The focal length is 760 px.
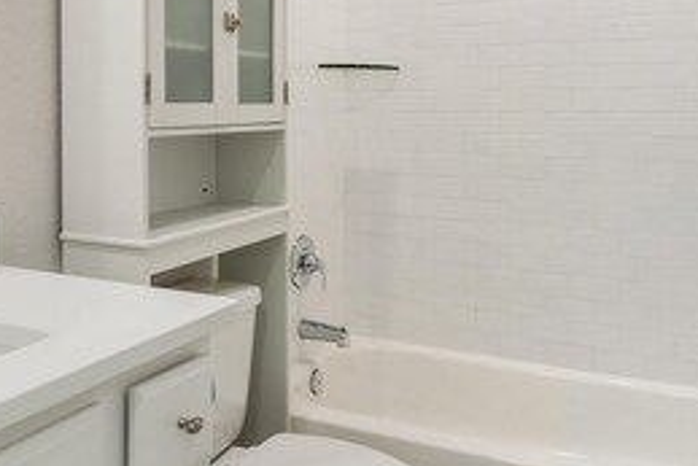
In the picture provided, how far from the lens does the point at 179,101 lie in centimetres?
152

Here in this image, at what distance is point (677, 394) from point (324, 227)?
1.16m

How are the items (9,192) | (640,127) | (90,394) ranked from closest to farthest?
(90,394) < (9,192) < (640,127)

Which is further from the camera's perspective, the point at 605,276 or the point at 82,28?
the point at 605,276

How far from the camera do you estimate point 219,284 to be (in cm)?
196

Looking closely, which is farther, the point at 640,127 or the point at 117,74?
the point at 640,127

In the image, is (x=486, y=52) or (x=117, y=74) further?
(x=486, y=52)

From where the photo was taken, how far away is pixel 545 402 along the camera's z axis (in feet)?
8.30

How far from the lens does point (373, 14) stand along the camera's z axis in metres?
2.66

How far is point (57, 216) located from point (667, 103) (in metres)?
1.80

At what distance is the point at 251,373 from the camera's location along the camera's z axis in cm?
210

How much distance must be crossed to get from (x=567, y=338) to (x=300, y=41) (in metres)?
1.27

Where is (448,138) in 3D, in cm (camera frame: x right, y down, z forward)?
(33, -34, 262)

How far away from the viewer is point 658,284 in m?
2.44

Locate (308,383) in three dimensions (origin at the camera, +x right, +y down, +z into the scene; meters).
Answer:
(-0.13, 0.44, 2.40)

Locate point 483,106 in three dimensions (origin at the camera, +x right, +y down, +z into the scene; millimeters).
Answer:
(445, -439, 2551)

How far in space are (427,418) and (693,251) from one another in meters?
0.98

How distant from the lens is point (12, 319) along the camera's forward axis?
1.04 metres

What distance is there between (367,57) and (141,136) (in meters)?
1.43

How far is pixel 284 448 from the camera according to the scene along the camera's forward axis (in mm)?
1824

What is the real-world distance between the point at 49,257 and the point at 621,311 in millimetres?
1751

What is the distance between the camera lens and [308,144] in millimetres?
2491

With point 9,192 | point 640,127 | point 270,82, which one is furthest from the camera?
point 640,127
